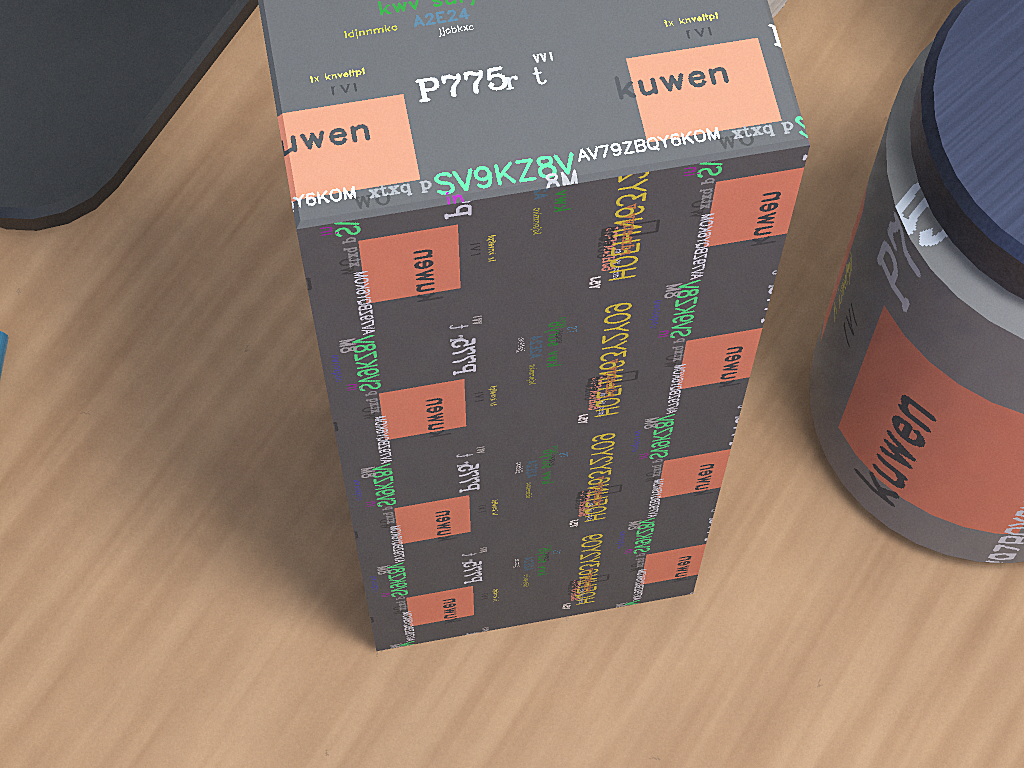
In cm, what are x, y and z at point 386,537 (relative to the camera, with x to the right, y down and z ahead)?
(-2.5, 3.1, 40.5)

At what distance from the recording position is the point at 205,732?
0.463 meters

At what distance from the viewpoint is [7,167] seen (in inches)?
20.23

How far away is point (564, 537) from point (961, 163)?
115 millimetres

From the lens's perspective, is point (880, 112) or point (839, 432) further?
point (880, 112)

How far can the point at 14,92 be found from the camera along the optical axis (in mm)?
523

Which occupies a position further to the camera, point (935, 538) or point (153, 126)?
point (153, 126)

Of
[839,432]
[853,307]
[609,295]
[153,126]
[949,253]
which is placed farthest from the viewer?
[153,126]

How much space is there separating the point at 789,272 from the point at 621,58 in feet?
0.726

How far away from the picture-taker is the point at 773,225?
315 millimetres

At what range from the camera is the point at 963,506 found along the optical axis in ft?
1.473

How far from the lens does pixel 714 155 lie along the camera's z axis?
0.293 metres

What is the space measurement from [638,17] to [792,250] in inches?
8.68

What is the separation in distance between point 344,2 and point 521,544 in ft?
0.502

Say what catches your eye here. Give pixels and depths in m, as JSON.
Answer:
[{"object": "box", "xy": [533, 284], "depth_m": 0.318}]

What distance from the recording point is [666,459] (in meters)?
0.396

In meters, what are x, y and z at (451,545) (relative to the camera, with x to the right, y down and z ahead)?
(-0.012, 0.033, 0.416)

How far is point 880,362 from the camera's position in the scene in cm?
42.7
